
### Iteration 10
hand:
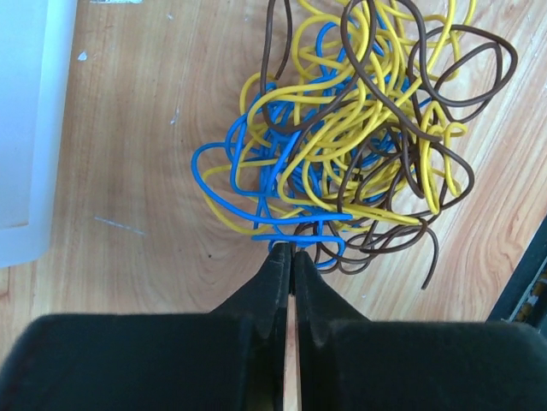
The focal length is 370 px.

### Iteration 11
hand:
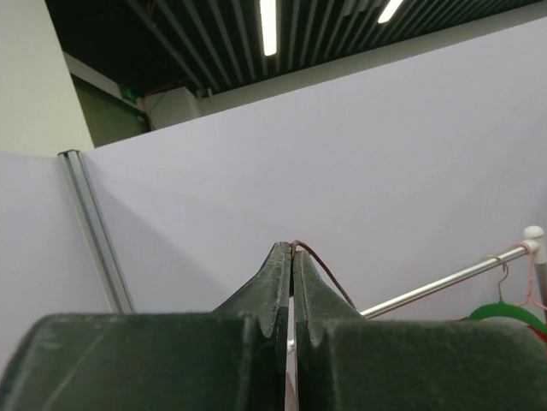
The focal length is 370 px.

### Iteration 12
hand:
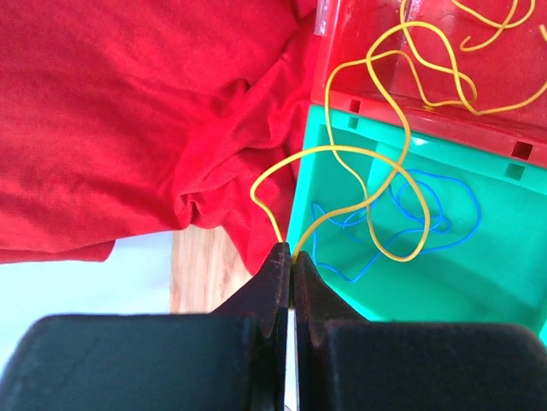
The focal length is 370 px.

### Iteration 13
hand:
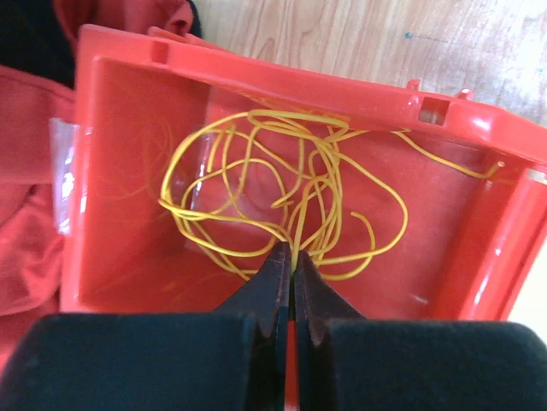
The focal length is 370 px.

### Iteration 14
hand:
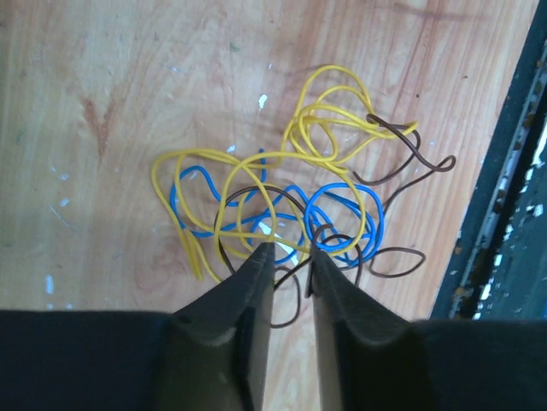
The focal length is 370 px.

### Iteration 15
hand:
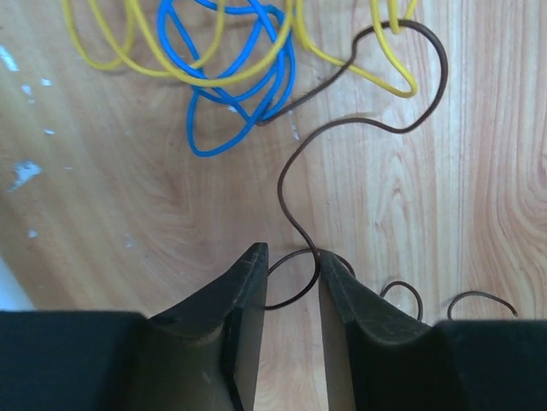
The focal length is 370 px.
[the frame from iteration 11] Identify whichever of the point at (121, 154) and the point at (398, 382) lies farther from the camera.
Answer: The point at (121, 154)
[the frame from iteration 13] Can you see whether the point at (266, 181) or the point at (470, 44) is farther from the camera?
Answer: The point at (266, 181)
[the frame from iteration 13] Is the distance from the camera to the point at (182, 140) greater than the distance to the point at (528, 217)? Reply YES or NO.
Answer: YES
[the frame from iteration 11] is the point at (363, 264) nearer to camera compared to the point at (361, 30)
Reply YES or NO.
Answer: YES
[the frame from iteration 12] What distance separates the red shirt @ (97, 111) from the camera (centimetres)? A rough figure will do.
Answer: 30 cm
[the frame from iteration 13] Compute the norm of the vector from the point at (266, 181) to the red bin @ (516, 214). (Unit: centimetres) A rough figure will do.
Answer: 12 cm
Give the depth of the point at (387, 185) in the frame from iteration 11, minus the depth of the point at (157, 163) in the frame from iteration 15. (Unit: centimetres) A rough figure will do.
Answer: 57 cm
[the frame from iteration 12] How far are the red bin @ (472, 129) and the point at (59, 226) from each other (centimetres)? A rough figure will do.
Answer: 36 cm
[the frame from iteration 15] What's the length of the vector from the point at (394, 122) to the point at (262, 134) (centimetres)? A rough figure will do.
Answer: 5 cm
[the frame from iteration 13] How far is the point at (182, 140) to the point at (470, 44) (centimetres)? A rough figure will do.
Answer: 14 cm
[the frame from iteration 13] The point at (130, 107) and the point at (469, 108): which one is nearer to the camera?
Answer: The point at (469, 108)
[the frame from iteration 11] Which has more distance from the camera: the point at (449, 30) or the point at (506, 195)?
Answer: The point at (449, 30)
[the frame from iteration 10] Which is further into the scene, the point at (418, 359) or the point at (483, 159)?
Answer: The point at (483, 159)
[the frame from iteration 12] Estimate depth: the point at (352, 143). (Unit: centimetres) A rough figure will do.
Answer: 26 cm
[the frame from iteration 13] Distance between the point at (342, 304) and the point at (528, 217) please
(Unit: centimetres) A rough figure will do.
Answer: 9 cm
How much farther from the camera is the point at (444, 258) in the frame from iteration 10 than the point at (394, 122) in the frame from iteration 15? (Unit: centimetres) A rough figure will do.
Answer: 5 cm
